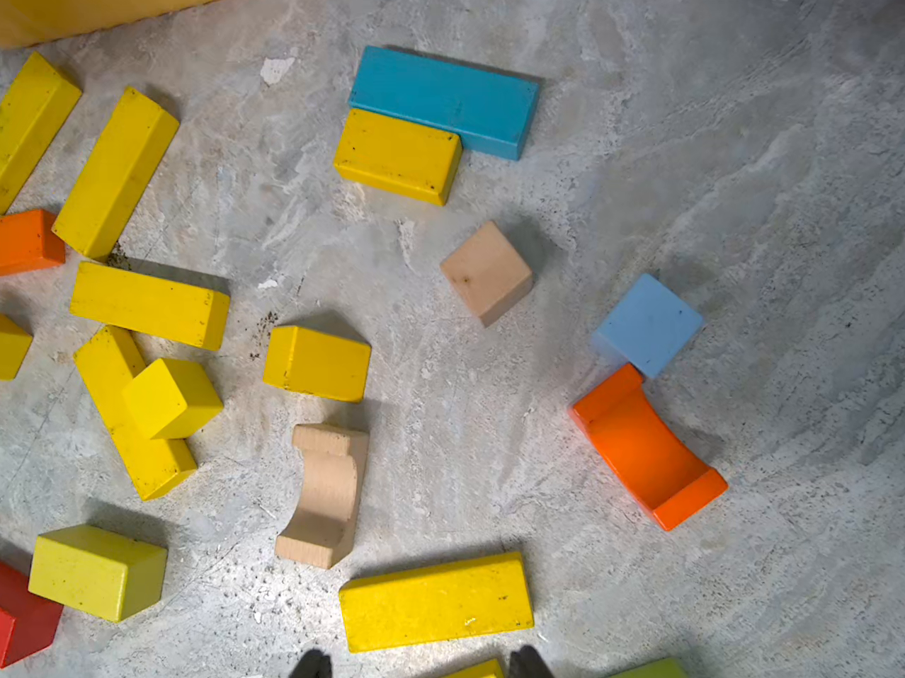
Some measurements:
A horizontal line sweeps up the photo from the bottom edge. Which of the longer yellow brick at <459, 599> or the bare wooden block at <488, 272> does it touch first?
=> the longer yellow brick
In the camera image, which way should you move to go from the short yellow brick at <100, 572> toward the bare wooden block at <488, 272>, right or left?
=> right
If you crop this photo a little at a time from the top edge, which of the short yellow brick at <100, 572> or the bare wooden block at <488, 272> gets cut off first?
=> the bare wooden block
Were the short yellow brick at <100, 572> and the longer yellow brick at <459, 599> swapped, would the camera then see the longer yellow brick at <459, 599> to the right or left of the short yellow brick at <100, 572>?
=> left
